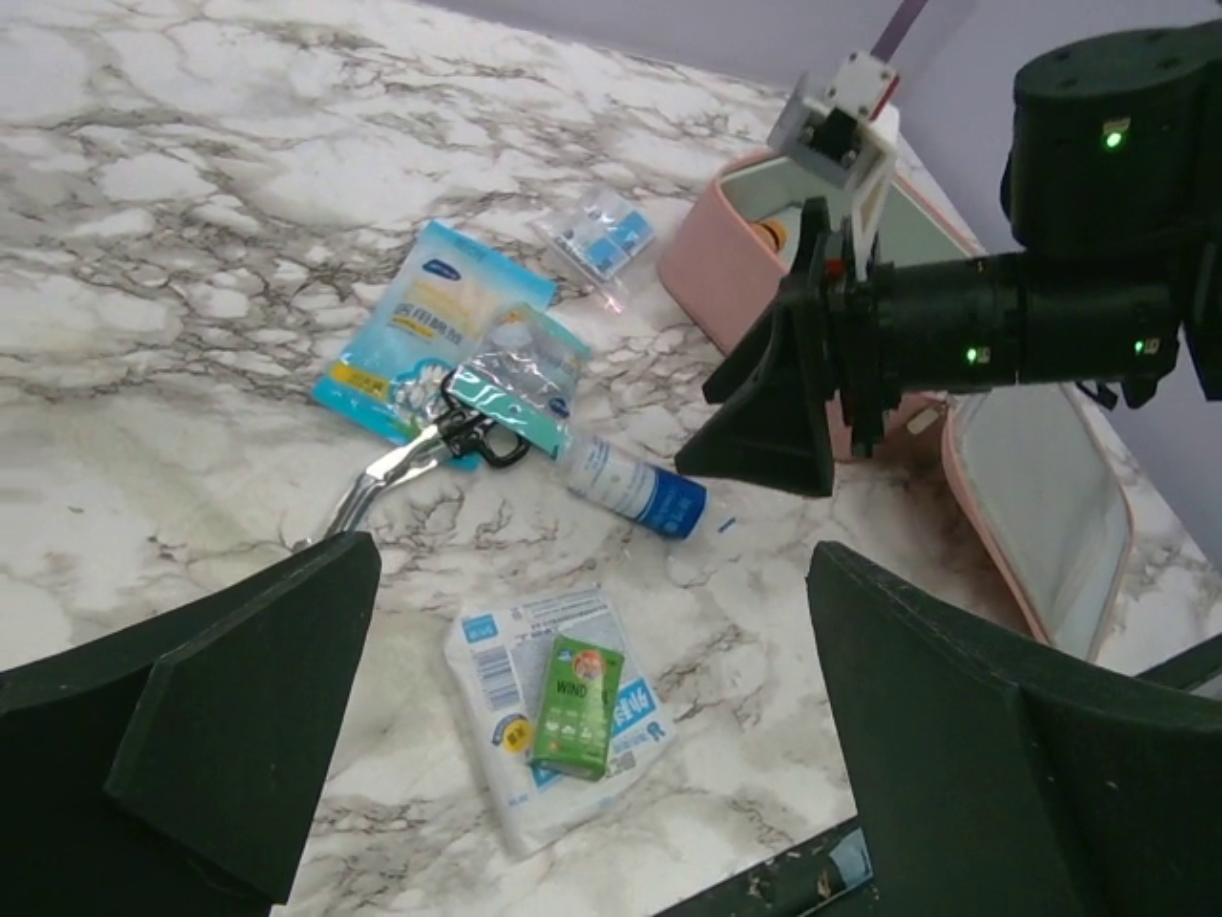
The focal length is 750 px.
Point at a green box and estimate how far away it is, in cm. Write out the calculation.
Location: (583, 669)
Edges: (567, 772), (587, 645)
Size in the image = sqrt((587 - 567)^2 + (772 - 645)^2) = 129 px
Physical size ≈ 5.7 cm
Distance from the camera = focal length * physical size / size in the image = 750 * 5.7 / 129 = 33.1 cm
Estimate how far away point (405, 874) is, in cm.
30.5
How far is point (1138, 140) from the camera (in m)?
0.238
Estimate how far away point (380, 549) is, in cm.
37.4
